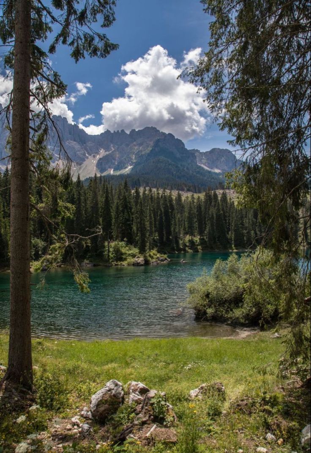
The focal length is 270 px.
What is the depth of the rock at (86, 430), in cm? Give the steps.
Opposite edges: (85, 423), (85, 436)
Actual size ~ 27.7 cm
Apparent size = 436 - 423 = 13 px
Depth = focal length * actual size / apparent size = 270 * 27.7 / 13 = 575.3 cm
